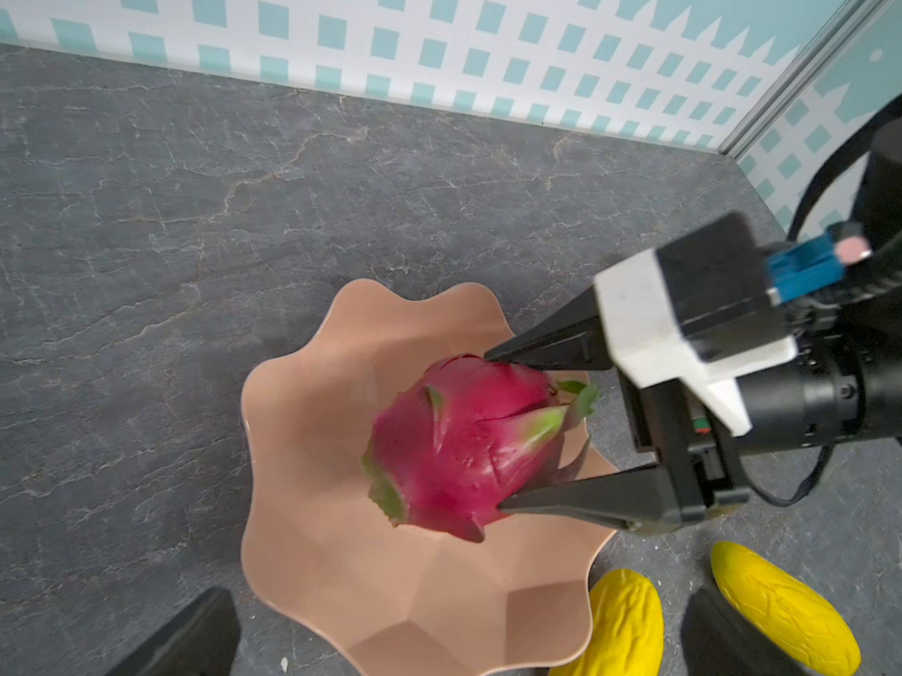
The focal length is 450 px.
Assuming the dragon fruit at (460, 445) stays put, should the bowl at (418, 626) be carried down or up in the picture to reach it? up
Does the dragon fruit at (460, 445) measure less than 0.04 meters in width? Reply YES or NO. NO
